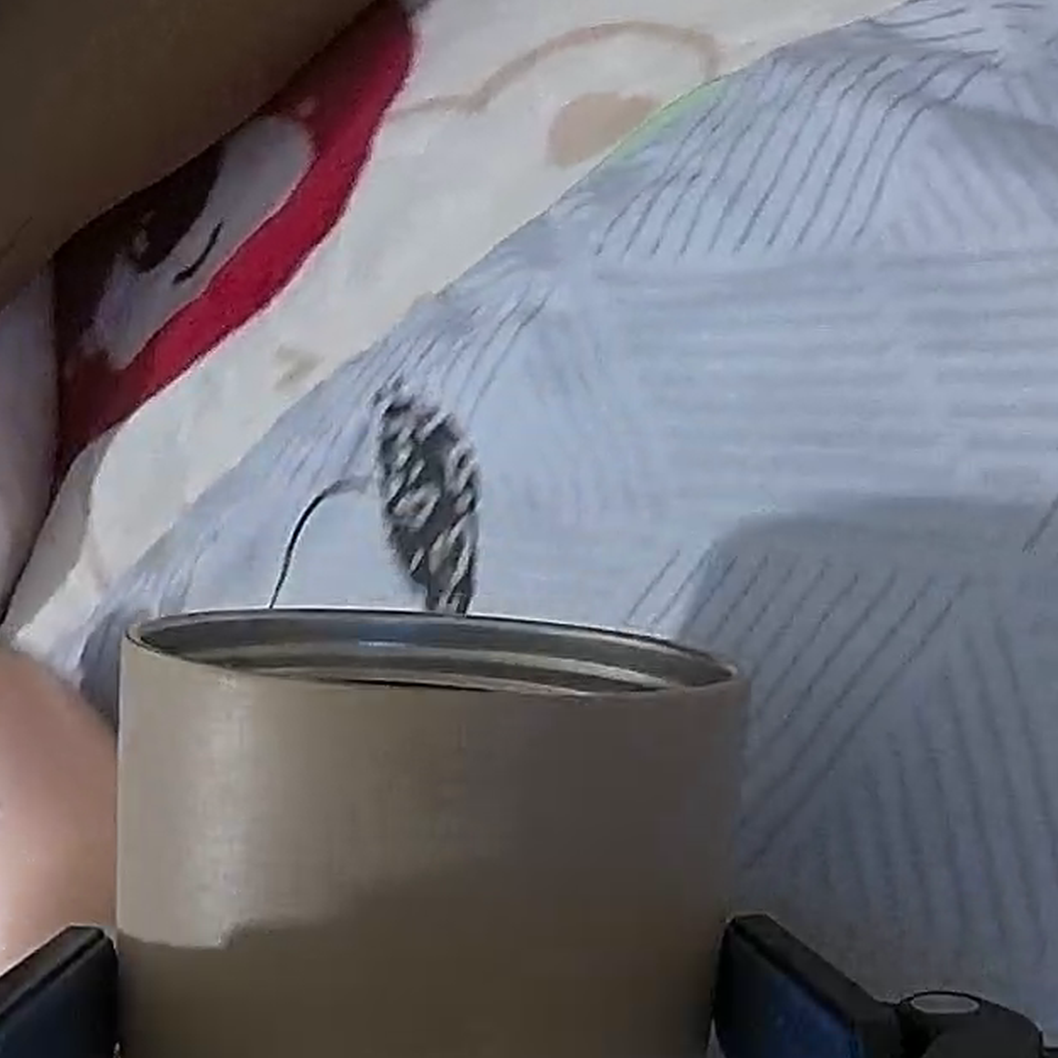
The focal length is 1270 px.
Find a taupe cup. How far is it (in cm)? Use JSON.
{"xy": [426, 865], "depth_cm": 10.3}
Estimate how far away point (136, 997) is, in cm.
11.9
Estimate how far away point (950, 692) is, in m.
0.163
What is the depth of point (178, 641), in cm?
13.5
